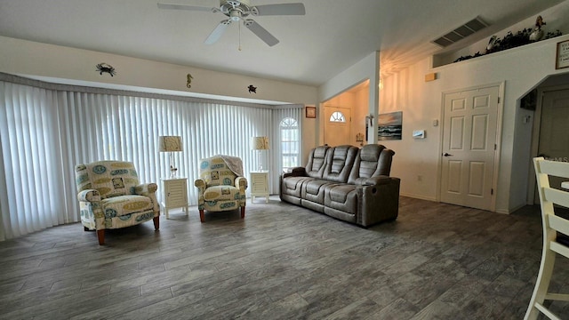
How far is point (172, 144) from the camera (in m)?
3.914
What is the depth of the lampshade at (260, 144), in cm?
486.3
